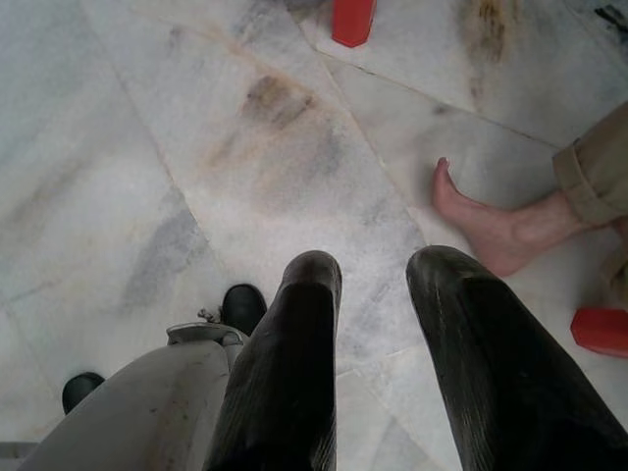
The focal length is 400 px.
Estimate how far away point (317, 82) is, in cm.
68.7
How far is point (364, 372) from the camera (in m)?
0.65
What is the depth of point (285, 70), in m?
0.69
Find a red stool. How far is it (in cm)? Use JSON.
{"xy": [351, 20], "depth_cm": 64.2}
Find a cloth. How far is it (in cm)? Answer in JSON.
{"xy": [592, 167], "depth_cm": 52.7}
